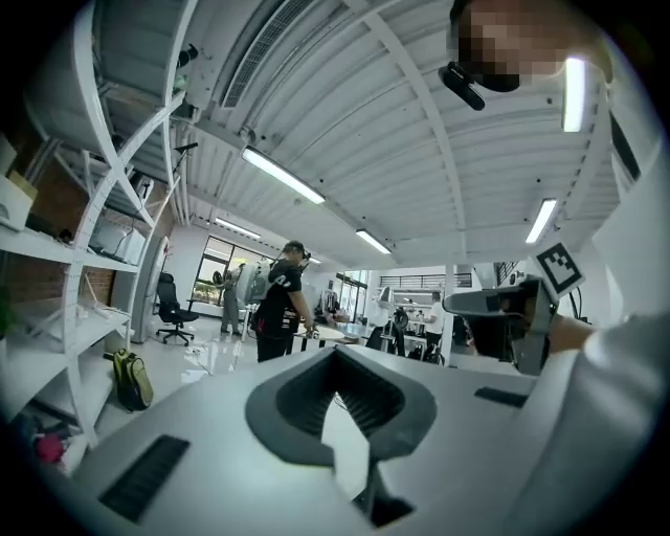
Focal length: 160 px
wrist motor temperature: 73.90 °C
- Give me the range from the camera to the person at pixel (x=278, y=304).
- 1.22 m
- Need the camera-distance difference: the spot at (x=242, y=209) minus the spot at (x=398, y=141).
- 1.86 m
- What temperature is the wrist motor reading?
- 73.90 °C
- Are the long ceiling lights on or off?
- Switched on
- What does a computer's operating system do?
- It manages the computer's hardware and lets other programs run on it.
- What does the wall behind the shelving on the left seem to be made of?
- Brick
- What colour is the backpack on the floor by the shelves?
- The backpack is yellow-green and black.
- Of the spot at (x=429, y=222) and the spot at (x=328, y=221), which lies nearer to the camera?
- the spot at (x=429, y=222)
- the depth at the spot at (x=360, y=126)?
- 1.35 m
